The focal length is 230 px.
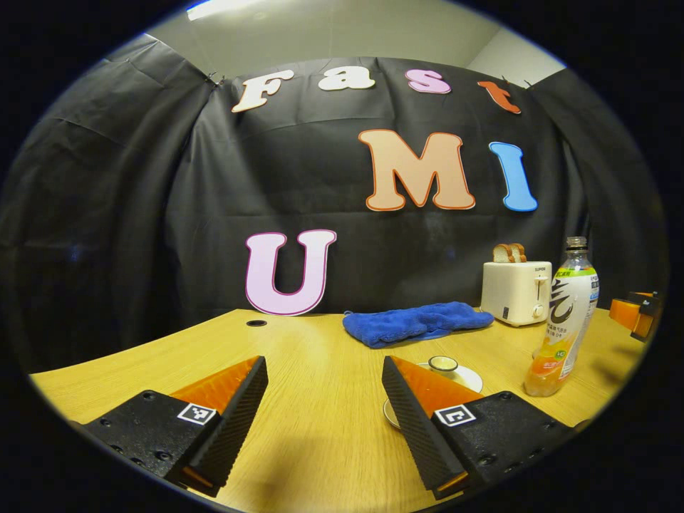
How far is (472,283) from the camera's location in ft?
2.404

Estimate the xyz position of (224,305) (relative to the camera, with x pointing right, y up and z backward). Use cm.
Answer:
(-43.5, -20.7, -75.1)

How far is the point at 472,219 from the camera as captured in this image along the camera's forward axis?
2.418 ft

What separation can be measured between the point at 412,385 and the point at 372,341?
34.0 centimetres

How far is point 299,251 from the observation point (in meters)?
0.776

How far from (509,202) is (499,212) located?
0.081m

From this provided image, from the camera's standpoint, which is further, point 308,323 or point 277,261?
point 277,261

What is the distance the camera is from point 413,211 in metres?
0.746

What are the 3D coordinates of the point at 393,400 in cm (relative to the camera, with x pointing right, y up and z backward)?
(3.2, -9.5, -10.6)

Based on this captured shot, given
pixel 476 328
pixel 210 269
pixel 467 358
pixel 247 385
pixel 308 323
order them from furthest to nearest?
pixel 210 269 > pixel 308 323 > pixel 476 328 > pixel 467 358 > pixel 247 385

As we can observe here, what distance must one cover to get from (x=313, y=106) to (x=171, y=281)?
0.988 m

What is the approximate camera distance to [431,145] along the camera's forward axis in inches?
28.69

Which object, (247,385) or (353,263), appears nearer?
(247,385)

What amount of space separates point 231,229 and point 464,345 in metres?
0.829

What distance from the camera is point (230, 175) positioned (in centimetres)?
78.7

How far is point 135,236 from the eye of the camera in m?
0.529

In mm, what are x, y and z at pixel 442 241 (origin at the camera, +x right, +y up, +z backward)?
(351, 61, -743)

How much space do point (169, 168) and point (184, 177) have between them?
86 millimetres

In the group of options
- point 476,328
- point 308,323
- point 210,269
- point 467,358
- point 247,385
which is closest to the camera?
point 247,385

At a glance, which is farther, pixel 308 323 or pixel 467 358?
pixel 308 323

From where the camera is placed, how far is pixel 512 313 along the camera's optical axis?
1.522 ft

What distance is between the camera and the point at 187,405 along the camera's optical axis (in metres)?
0.058

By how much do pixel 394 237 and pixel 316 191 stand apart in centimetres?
32.8
